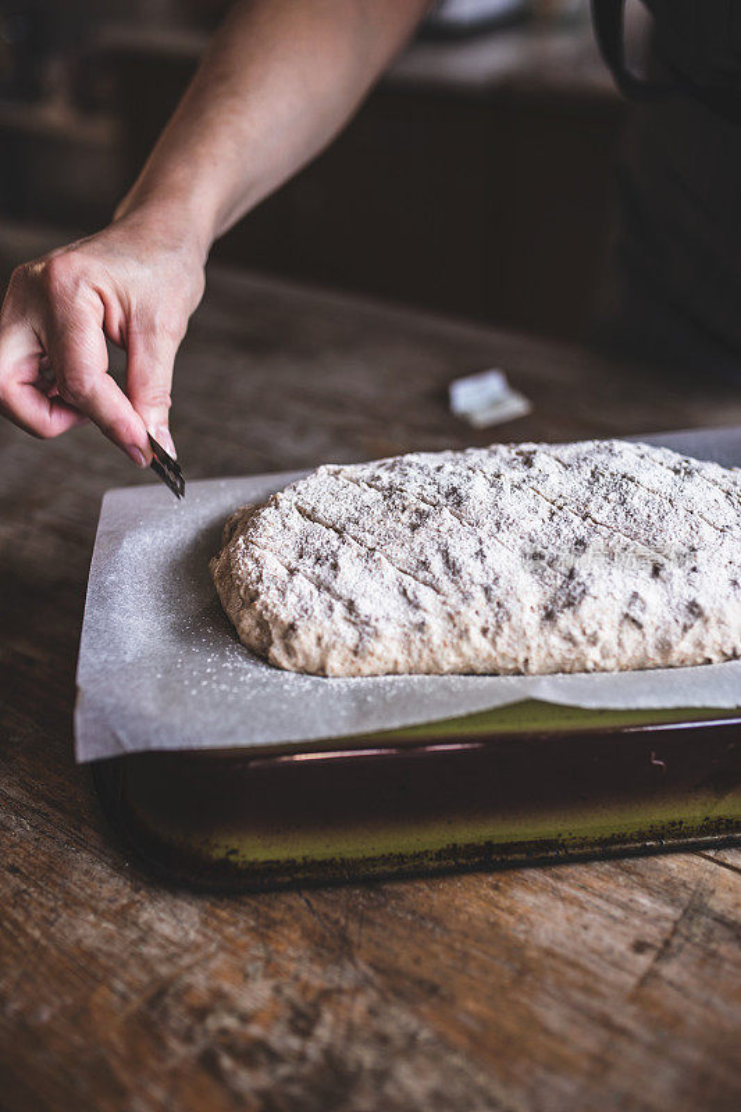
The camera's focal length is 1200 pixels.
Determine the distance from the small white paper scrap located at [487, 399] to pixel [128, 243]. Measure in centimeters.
about 22.6 cm

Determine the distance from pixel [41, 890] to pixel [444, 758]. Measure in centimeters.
about 13.9 cm

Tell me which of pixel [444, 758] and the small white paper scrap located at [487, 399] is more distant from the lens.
the small white paper scrap located at [487, 399]

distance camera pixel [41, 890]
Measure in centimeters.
about 39.0 cm

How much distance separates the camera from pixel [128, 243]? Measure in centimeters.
about 46.3 cm

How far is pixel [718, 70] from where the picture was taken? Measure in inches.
about 20.7 in

